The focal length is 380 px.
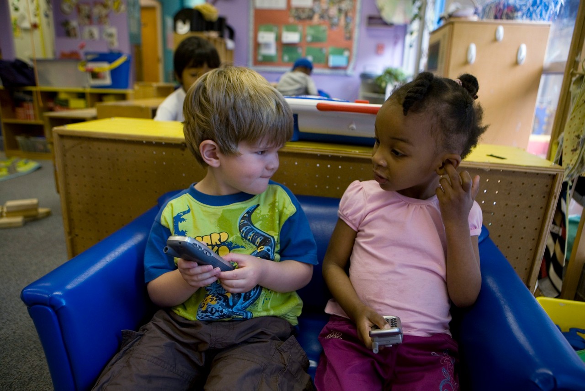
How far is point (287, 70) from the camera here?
249 inches

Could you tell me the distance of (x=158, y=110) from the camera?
211 centimetres

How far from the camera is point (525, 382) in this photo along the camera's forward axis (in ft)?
2.07

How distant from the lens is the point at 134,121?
5.42ft

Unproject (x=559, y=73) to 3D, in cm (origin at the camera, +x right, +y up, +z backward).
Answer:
(150, 69, -215)

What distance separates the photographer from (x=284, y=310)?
38.0 inches

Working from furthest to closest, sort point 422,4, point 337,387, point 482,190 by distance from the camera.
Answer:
point 422,4, point 482,190, point 337,387

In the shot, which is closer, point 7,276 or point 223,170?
point 223,170

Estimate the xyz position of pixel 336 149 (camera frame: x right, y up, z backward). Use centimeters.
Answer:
(14, 15, -125)

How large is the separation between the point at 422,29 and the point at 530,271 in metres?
3.53

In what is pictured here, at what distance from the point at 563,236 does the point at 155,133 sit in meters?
1.57

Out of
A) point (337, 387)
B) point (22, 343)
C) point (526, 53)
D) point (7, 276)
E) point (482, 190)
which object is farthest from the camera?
point (526, 53)

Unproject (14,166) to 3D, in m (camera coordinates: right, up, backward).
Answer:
(-2.98, 0.31, -4.10)

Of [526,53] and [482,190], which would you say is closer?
[482,190]

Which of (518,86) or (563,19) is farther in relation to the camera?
(518,86)

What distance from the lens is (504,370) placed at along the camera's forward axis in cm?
68

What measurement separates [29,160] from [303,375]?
4820 mm

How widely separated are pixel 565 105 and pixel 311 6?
5.29m

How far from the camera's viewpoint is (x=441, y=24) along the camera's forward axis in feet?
9.75

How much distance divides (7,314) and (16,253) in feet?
2.32

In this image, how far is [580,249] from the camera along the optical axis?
4.63ft

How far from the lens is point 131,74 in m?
6.04

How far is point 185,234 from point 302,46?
19.5 feet
